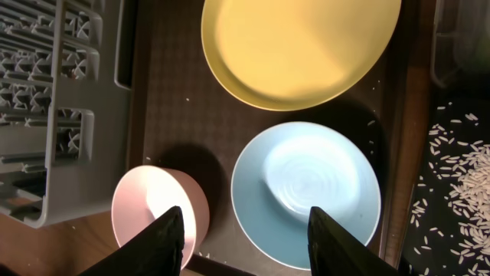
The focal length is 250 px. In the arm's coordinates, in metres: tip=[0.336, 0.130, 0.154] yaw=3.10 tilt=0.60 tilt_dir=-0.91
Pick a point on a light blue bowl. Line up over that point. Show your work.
Light blue bowl: pixel (303, 169)
Where the gripper would land: (309, 175)
Offset right in the image ~ -0.005 m
Offset up in the image ~ 0.006 m
Image right, in the arm's axes = (cos(yaw), sin(yaw)) = (cos(3.10), sin(3.10)) = (-0.999, 0.042)
Image up, in the arm's axes = (-sin(yaw), cos(yaw)) = (-0.042, -0.999)
Move = offset right * image right + offset up * image up = -0.005 * (-0.999, 0.042) + 0.006 * (-0.042, -0.999) = (0.005, -0.006) m
Goal = tip + move = (0.336, 0.130) + (0.005, -0.006) = (0.341, 0.124) m
Length of the move = sqrt(0.005**2 + (-0.006)**2) = 0.008 m
Lined up to begin with (within 0.02 m)? 0.008 < 0.02, so yes
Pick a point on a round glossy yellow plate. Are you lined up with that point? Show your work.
Round glossy yellow plate: pixel (292, 49)
Where the gripper would land: (309, 175)
Offset right in the image ~ -0.016 m
Offset up in the image ~ 0.123 m
Image right, in the arm's axes = (cos(yaw), sin(yaw)) = (cos(3.10), sin(3.10)) = (-0.999, 0.042)
Image up, in the arm's axes = (-sin(yaw), cos(yaw)) = (-0.042, -0.999)
Move = offset right * image right + offset up * image up = -0.016 * (-0.999, 0.042) + 0.123 * (-0.042, -0.999) = (0.011, -0.124) m
Goal = tip + move = (0.336, 0.130) + (0.011, -0.124) = (0.347, 0.006) m
Length of the move = sqrt(0.011**2 + (-0.124)**2) = 0.124 m
Lined up (within 0.02 m)? 0.124 >= 0.02, so no
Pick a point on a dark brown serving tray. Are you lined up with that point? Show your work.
Dark brown serving tray: pixel (194, 126)
Where the gripper would land: (309, 175)
Offset right in the image ~ -0.133 m
Offset up in the image ~ 0.051 m
Image right, in the arm's axes = (cos(yaw), sin(yaw)) = (cos(3.10), sin(3.10)) = (-0.999, 0.042)
Image up, in the arm's axes = (-sin(yaw), cos(yaw)) = (-0.042, -0.999)
Move = offset right * image right + offset up * image up = -0.133 * (-0.999, 0.042) + 0.051 * (-0.042, -0.999) = (0.131, -0.057) m
Goal = tip + move = (0.336, 0.130) + (0.131, -0.057) = (0.467, 0.073) m
Length of the move = sqrt(0.131**2 + (-0.057)**2) = 0.143 m
Lined up (within 0.02 m)? 0.143 >= 0.02, so no
